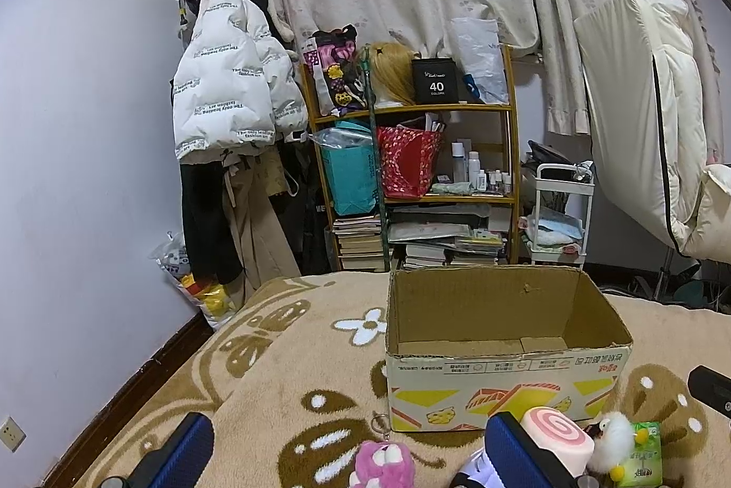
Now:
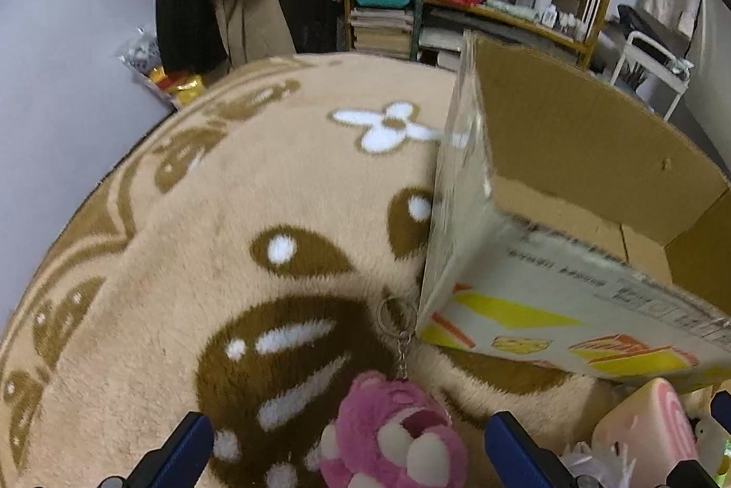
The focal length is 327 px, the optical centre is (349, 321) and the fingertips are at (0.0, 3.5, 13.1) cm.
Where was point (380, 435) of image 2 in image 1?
[374, 456]
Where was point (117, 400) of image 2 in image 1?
[224, 482]
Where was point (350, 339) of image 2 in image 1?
[358, 436]
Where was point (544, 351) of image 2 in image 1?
[456, 417]
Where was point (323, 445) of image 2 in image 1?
[350, 484]
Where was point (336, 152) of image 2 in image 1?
[339, 346]
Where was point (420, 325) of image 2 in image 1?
[391, 421]
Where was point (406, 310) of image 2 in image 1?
[386, 420]
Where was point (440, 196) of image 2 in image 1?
[387, 360]
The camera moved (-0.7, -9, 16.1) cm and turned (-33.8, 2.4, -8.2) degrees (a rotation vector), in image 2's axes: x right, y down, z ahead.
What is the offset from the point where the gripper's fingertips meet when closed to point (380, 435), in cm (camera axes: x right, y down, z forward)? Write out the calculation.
In image 1: (374, 456)
Lens distortion: small
Without the rotation = (374, 456) rotated by (33.8, -2.4, 8.2) degrees = (354, 257)
Shift in y = 257 - 435 = -178 px
Pixels from centre = 257 - 321 = -64 px
Depth = (focal length * move down - pixels from centre * move ahead) / shift = (327 * (-9) - (-64) * 16.1) / (-178) = (-2943 - (-1030.4)) / (-178) = -1912.6 / (-178) = 10.7 cm
Right of the camera ~ 1.1 cm
Down from the camera ~ 3.9 cm
Offset = (right, down, depth) - fingertips = (1.1, 3.9, 10.7) - (0.0, 3.5, 13.1) = (1.1, 0.4, -2.4) cm
Between the fingers? yes
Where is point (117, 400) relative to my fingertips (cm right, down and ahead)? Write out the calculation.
In image 1: (224, 482)
Lens distortion: too large to triangulate
Depth ~ 16.1 cm
Right of the camera ~ -14.4 cm
Down from the camera ~ 4.9 cm
Offset = (right, down, depth) - fingertips = (-14.4, 4.9, 16.1) - (0.0, 3.5, 13.1) = (-14.4, 1.4, 3.0) cm
Between the fingers? no
